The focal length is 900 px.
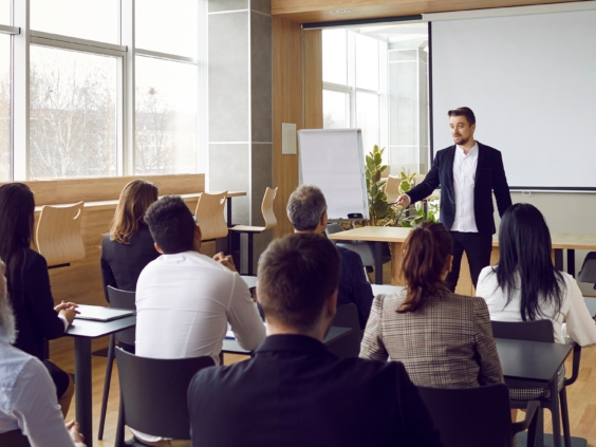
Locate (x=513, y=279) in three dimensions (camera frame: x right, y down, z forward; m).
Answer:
(0.79, 0.21, 3.40)

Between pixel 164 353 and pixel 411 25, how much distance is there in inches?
275

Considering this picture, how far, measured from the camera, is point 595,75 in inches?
308

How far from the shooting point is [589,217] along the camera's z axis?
315 inches

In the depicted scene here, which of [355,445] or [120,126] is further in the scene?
[120,126]

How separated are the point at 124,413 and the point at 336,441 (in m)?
1.67

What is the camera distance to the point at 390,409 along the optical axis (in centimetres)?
154

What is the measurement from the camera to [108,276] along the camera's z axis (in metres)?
4.25

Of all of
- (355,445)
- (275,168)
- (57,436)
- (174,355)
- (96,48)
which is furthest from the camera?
(275,168)

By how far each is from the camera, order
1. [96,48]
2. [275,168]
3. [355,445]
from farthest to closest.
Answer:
[275,168] > [96,48] > [355,445]

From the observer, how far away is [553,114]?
798 centimetres

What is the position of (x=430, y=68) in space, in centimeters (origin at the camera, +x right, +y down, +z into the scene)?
(122, -144, 846)

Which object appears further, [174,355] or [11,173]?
[11,173]

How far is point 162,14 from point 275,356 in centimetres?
728

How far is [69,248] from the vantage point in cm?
575

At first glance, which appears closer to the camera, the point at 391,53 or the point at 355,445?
the point at 355,445

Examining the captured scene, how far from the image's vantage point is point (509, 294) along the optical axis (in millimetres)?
3404

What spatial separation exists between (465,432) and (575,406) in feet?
8.59

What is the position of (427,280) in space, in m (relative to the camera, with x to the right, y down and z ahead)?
(0.36, 0.16, 2.52)

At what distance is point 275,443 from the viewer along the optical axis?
1559mm

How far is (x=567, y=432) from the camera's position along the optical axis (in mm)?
3592

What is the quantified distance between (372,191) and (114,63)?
3.01 meters

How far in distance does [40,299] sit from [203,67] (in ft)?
20.0
